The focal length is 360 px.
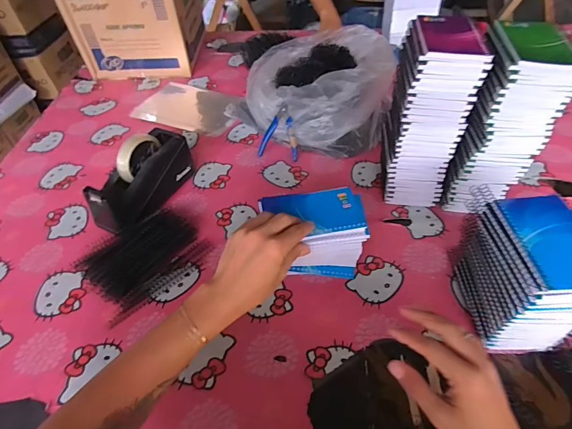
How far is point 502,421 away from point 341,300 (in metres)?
0.255

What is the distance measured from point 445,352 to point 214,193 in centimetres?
50.0

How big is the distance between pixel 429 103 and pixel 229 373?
0.461 meters

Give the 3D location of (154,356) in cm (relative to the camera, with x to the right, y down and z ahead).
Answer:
(-12.8, 13.9, 35.5)

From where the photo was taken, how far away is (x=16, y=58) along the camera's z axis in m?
2.191

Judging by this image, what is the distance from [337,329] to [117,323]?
319mm

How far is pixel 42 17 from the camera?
225.5 cm

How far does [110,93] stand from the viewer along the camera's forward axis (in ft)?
3.374

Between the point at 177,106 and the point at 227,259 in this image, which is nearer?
the point at 227,259

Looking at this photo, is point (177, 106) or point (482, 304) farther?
point (177, 106)

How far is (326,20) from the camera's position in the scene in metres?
1.154

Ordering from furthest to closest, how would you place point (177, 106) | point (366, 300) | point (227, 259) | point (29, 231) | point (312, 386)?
1. point (177, 106)
2. point (29, 231)
3. point (366, 300)
4. point (312, 386)
5. point (227, 259)

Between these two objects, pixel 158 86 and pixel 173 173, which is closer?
pixel 173 173

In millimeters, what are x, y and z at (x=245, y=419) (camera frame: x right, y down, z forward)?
(-49, 249, 442)

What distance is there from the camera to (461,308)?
0.530 meters

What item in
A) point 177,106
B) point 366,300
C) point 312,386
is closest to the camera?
point 312,386

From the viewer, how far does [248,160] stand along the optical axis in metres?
0.779

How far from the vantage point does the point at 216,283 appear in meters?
0.398

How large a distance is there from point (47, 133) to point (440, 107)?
2.943ft

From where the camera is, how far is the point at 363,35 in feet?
2.846

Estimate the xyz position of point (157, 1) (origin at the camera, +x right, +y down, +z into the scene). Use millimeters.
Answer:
(-326, -542, 924)

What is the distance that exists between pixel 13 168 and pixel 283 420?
78.4 cm

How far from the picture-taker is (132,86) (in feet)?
3.440
